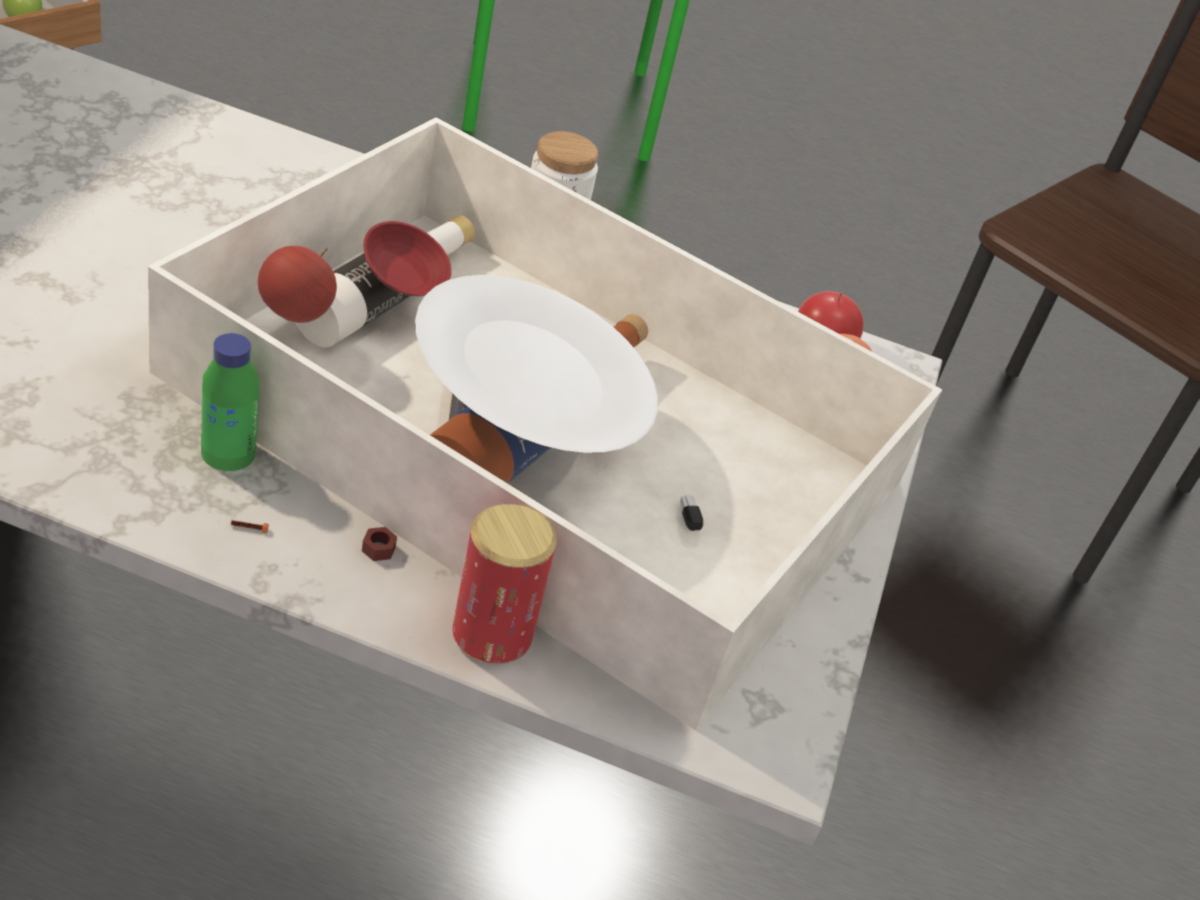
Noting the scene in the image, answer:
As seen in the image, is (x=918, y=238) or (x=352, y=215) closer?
(x=352, y=215)

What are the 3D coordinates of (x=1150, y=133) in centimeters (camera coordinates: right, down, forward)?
(92.0, -52.9, 245.9)

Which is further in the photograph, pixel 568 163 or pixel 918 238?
pixel 918 238

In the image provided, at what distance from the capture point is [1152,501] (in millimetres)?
2620

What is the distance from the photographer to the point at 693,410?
1.457 metres

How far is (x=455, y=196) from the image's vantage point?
5.177 ft

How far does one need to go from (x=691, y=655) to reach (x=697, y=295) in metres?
0.458

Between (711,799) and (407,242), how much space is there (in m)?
0.634

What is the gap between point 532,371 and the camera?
130.7cm

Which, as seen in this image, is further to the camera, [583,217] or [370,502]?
[583,217]

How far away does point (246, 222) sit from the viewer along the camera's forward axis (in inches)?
53.10

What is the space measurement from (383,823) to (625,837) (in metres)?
0.310

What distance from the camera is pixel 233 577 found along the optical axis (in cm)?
119.0

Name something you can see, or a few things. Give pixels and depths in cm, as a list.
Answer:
- plate (536,363): 131.9 cm
- bottle (230,405): 122.7 cm

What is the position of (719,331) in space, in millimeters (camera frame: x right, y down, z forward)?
(119, -118, 1467)

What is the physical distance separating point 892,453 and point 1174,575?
1392 millimetres

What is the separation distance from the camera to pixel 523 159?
3062 mm

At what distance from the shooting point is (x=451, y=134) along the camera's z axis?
1.538 metres
